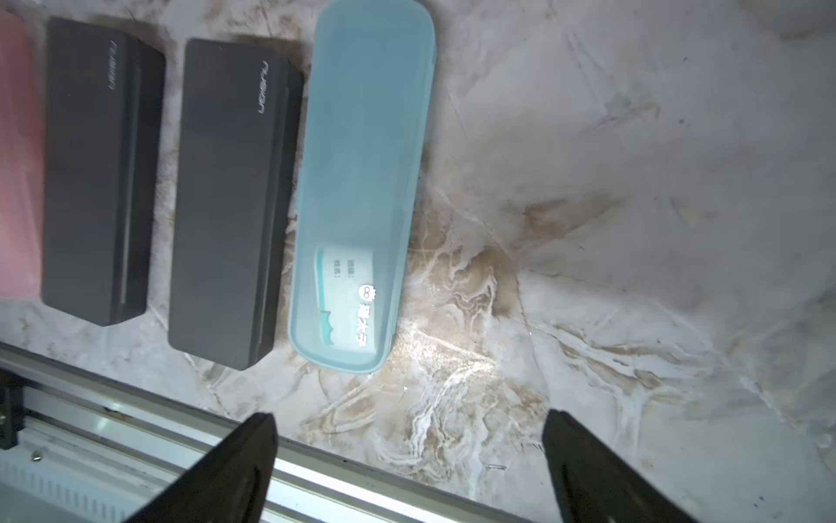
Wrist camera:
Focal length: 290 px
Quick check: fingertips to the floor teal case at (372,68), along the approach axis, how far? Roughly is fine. 5 in
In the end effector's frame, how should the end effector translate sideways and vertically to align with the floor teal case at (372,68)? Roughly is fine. Left by 1 in; up by 4 in
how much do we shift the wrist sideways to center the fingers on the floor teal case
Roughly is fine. Left by 1 in
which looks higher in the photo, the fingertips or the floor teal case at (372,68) The floor teal case at (372,68)
